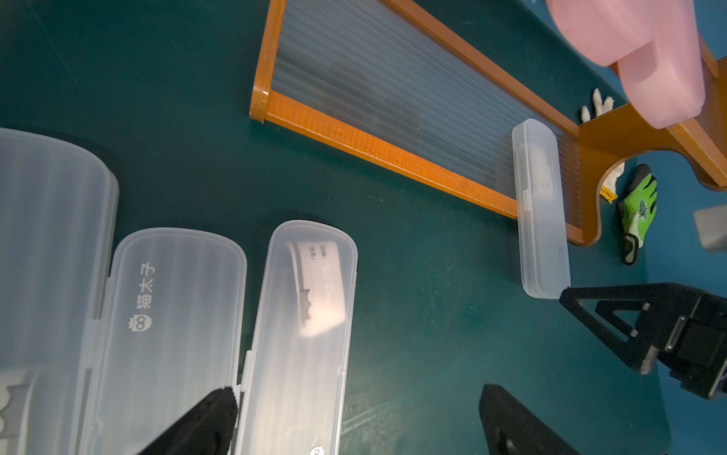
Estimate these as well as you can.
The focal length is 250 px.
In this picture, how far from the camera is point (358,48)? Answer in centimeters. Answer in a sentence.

Relative to the camera, point (358,48) sits at a depth of 24.6 centimeters.

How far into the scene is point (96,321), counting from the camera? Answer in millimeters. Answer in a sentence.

From the lens, point (96,321) is about 146 millimeters away.

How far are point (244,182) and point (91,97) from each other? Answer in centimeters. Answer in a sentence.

Measured point to point, point (244,182) and point (91,97) are 10.0 centimeters apart.

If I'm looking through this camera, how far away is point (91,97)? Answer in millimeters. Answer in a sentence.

From the viewpoint of this photo, point (91,97) is 163 millimeters away.

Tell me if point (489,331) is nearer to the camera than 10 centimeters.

No.

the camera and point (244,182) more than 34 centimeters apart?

No.

